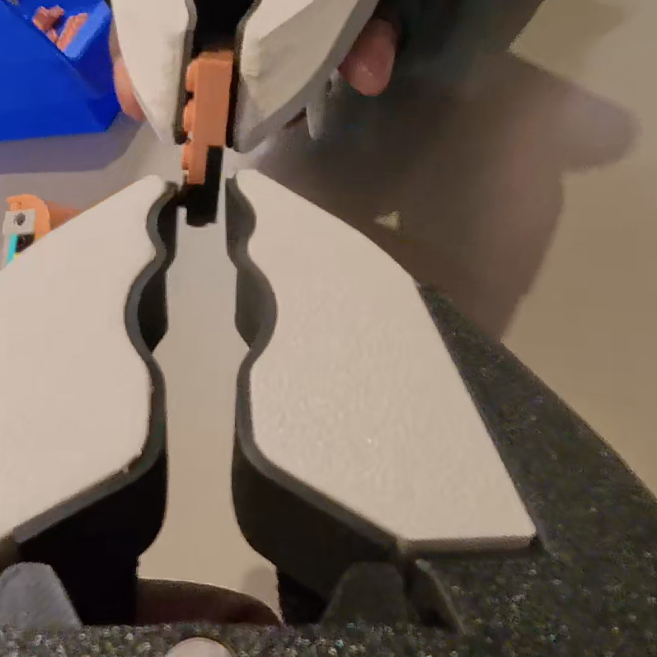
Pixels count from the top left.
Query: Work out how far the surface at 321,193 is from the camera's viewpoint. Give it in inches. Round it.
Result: About 10 inches from the camera.
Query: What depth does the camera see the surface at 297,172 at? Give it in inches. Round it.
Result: About 11 inches from the camera.
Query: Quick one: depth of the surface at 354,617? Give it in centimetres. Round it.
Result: About 6 centimetres from the camera.
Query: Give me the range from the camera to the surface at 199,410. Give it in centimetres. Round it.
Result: Roughly 22 centimetres from the viewpoint.
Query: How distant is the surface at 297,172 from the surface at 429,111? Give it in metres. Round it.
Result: Just about 0.06 metres.
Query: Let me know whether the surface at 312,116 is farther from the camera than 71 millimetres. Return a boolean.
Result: true
